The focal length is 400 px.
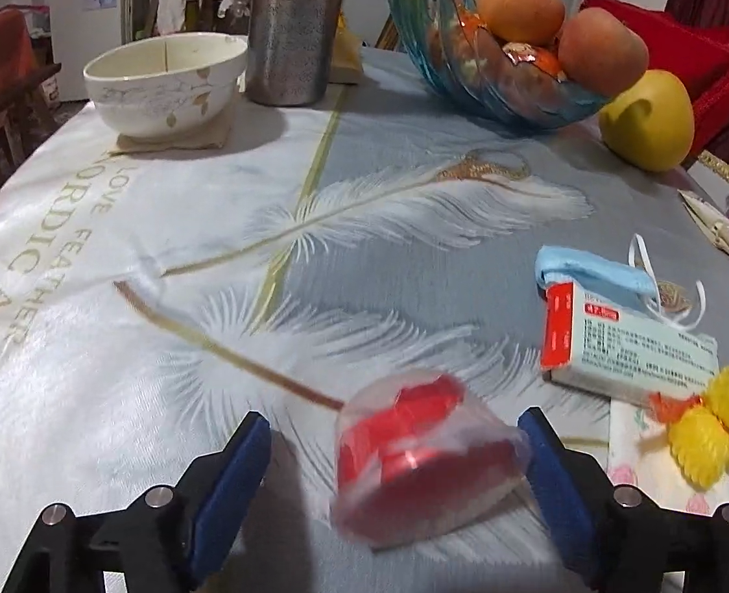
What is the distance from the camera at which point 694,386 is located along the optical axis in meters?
0.137

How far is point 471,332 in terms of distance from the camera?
16.9 cm

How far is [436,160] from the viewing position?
0.265 metres

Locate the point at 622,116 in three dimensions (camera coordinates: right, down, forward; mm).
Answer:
(282, -206, 346)

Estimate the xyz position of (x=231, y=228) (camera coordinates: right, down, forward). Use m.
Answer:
(-0.066, -0.034, 0.188)

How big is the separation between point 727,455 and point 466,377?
126mm

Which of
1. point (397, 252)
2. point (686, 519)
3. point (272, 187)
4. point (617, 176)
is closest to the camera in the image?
point (686, 519)

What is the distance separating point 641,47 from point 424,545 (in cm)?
38.3

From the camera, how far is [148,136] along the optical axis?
21.8 centimetres

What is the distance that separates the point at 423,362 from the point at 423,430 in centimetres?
6.7

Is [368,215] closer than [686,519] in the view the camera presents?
No

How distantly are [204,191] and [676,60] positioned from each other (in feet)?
3.051

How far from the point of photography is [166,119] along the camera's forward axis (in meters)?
0.209

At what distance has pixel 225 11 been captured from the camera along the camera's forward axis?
132.2 cm

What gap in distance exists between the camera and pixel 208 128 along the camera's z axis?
0.800ft

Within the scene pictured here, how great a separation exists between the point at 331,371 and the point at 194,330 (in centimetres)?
5.6

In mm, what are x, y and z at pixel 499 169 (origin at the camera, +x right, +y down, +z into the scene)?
(96, -93, 268)

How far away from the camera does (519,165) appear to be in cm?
28.6

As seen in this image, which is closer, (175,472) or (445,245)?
(175,472)

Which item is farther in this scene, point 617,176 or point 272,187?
point 617,176

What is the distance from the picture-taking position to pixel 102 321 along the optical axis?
14.0 centimetres

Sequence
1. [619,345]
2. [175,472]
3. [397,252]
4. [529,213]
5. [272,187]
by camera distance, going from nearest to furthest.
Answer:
[175,472] < [619,345] < [397,252] < [272,187] < [529,213]

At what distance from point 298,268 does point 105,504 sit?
124 mm
